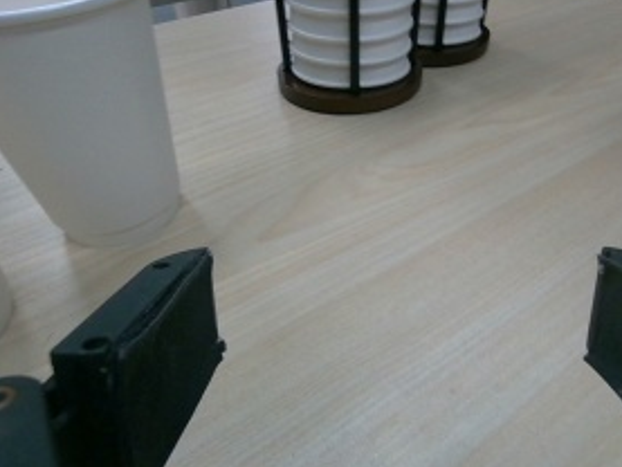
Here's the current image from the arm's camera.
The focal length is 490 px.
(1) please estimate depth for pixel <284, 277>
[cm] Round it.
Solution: By my estimate, pixel <284, 277> is 21 cm from the camera.
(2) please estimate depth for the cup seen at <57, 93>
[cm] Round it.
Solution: By my estimate, the cup seen at <57, 93> is 18 cm from the camera.
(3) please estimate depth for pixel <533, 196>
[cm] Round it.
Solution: By my estimate, pixel <533, 196> is 24 cm from the camera.
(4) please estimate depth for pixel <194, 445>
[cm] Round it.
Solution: By my estimate, pixel <194, 445> is 16 cm from the camera.
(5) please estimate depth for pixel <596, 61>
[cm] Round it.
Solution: By my estimate, pixel <596, 61> is 37 cm from the camera.
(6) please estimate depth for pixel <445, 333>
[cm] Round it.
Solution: By my estimate, pixel <445, 333> is 18 cm from the camera.
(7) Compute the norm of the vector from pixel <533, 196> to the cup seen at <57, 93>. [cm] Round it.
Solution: distance from pixel <533, 196> to the cup seen at <57, 93> is roughly 22 cm
